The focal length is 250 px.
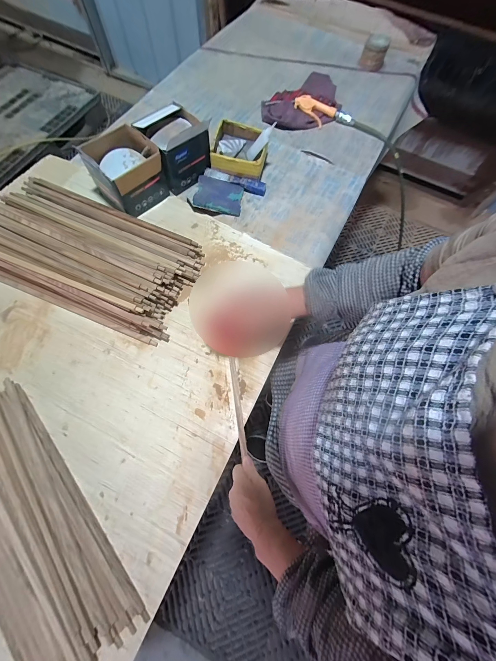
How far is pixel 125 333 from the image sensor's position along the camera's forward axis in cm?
52.6

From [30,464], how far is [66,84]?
7.313 feet

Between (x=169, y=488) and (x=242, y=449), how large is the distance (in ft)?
0.464

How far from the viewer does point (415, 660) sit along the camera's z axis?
13.9 centimetres

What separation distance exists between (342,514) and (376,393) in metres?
0.098

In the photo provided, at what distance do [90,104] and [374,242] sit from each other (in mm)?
1973

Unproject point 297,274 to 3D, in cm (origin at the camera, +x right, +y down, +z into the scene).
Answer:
(11.7, -13.3, 59.8)

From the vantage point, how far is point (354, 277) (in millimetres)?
371

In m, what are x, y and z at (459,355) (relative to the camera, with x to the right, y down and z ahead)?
(0.142, 0.016, 0.169)

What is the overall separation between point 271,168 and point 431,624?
2.804 feet

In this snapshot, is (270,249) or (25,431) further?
(270,249)

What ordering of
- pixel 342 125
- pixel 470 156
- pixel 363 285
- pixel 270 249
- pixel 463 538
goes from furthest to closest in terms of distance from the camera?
1. pixel 470 156
2. pixel 342 125
3. pixel 270 249
4. pixel 363 285
5. pixel 463 538

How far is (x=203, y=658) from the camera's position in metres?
0.902

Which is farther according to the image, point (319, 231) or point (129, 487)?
point (319, 231)

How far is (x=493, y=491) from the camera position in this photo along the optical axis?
0.139 meters

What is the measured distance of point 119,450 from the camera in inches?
17.90

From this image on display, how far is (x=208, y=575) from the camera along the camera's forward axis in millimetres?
990

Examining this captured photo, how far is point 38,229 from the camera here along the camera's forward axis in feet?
1.729

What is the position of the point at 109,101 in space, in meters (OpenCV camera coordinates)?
(-0.936, -1.542, 1.699)

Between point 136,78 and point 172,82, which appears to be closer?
point 172,82

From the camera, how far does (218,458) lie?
0.460 m

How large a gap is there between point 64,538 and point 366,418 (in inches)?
19.46

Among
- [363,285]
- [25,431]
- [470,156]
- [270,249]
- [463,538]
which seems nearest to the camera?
[463,538]
